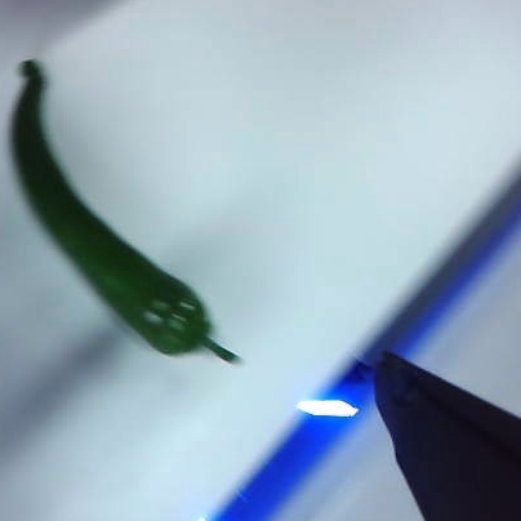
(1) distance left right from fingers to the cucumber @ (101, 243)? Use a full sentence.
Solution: Lining my fingers up with the cucumber @ (101, 243) takes a sideways move of 0.033 m to the left.
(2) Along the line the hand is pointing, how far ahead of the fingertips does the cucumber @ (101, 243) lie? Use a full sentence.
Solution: Depth-wise, along the approach, the cucumber @ (101, 243) lies in front of the fingers by 0.118 m.
